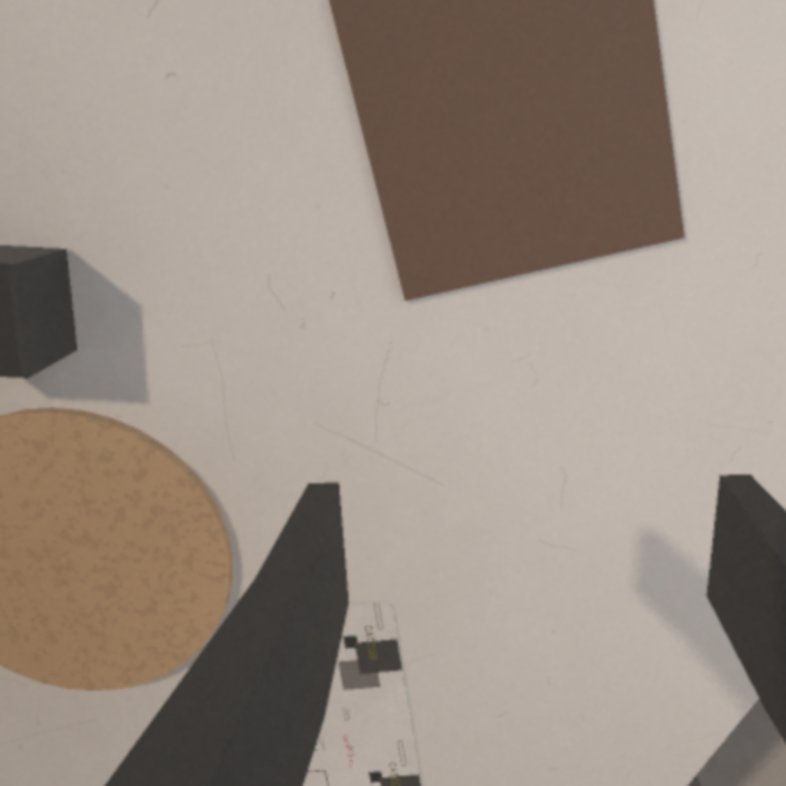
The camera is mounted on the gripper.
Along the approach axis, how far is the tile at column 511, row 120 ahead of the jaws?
About 0.108 m along the axis.
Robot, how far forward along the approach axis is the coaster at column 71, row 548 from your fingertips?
Looks like 0.102 m.
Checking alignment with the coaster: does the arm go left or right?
For the coaster, it's left.
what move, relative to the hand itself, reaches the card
Estimate: 0.041 m left, 0.135 m down and 0.103 m forward.
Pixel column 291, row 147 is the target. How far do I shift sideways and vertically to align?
You'd go 0.054 m left and 0.052 m up.
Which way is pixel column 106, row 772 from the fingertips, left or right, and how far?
It comes to 0.133 m left.
